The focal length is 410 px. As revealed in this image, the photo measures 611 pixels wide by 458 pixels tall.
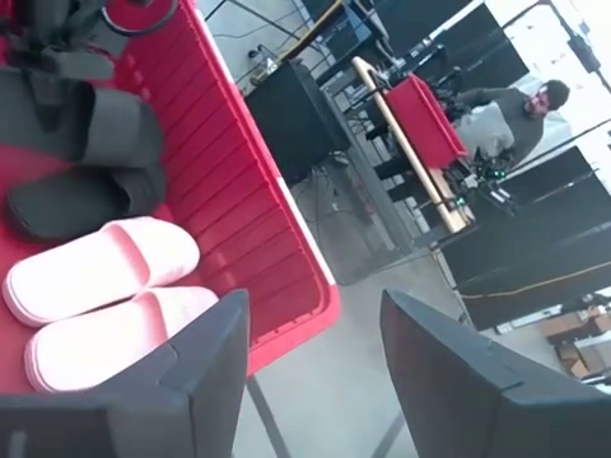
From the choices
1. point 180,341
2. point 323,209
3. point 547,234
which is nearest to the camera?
point 180,341

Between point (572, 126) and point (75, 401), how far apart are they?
422.6 centimetres

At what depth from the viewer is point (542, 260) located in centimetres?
382.0

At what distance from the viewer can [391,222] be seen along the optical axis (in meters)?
2.639

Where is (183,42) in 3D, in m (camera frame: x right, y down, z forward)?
(-0.168, -0.257, 0.559)

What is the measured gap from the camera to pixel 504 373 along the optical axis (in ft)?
0.213

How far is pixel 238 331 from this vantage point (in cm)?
8.3

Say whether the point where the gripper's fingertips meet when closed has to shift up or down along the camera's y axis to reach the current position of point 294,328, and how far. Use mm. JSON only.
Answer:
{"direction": "down", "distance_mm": 86}

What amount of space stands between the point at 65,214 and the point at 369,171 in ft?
7.581

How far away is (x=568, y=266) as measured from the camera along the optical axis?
3762mm

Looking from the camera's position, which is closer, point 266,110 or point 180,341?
point 180,341

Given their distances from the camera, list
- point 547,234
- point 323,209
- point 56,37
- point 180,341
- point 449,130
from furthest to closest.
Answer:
point 547,234, point 323,209, point 449,130, point 56,37, point 180,341

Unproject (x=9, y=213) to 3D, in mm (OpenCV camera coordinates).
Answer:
(-337, -18, 448)

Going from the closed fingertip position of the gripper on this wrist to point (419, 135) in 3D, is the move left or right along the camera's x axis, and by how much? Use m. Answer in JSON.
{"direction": "right", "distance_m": 0.593}

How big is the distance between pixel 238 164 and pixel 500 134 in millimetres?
2907

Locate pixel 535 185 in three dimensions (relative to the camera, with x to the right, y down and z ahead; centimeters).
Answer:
(202.6, -38.7, 375.5)

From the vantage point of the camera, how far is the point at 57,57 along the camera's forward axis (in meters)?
0.363

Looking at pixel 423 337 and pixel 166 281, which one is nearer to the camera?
pixel 423 337

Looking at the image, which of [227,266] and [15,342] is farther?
[227,266]

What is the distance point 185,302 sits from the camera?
511 millimetres

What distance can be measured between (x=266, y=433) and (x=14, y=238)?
1.468 m

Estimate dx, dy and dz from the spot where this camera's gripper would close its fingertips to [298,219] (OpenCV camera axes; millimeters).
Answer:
(-13, -31, 392)

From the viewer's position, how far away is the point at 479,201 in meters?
2.884

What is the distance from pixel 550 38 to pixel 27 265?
4.080 metres

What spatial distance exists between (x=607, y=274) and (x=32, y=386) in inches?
172.40

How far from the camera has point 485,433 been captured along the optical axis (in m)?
0.064

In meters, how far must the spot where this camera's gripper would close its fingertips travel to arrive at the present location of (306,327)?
0.350
